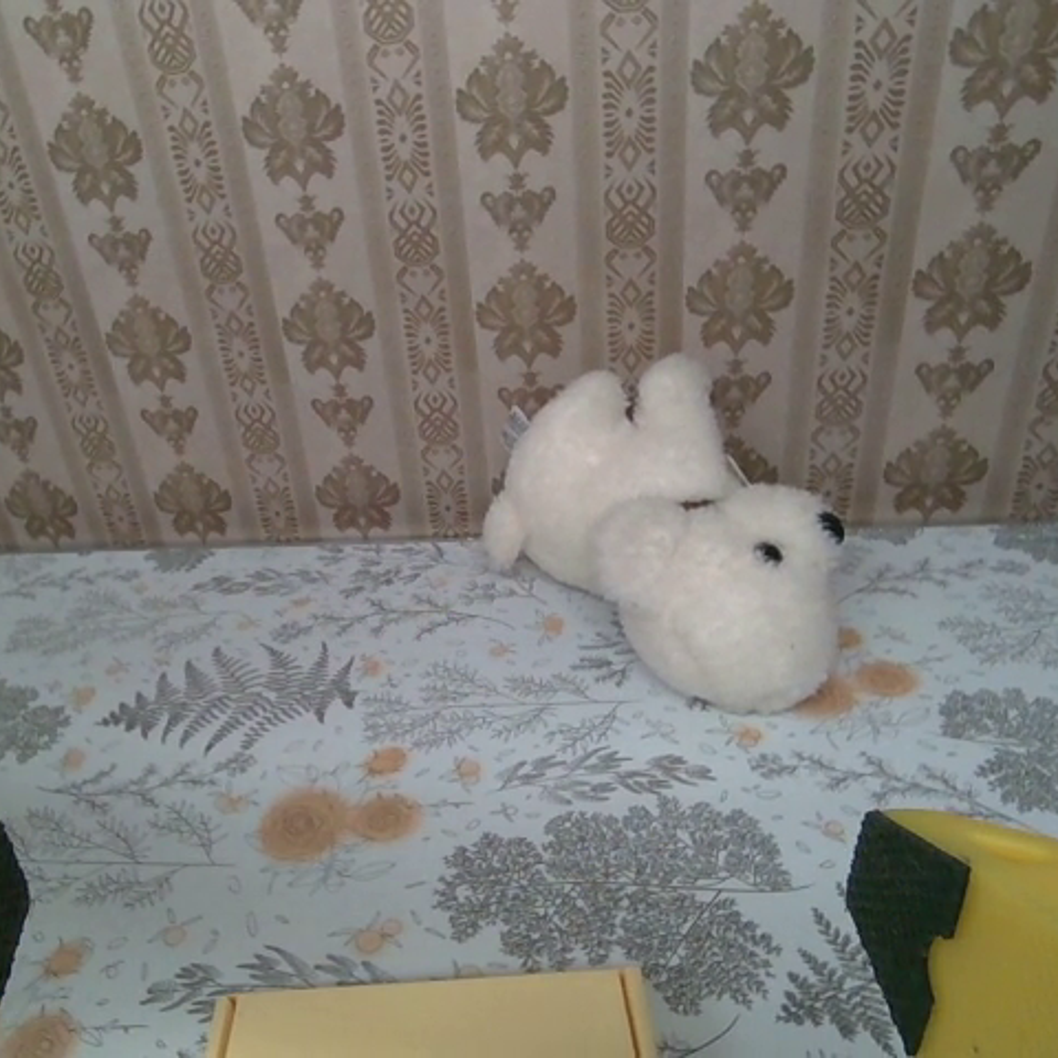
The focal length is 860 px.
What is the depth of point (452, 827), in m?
0.419
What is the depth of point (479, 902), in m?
0.381
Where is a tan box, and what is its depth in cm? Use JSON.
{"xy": [585, 1012], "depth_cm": 29.2}
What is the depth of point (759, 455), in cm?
62.1
